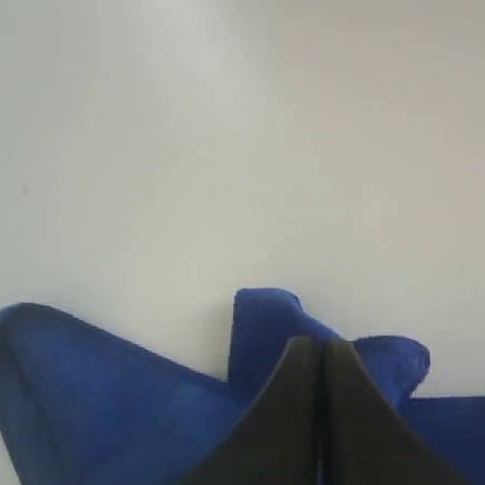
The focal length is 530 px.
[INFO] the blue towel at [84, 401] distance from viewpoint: 26.9 cm
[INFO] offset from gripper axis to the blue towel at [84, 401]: Left: 11.5 cm, then down: 9.9 cm
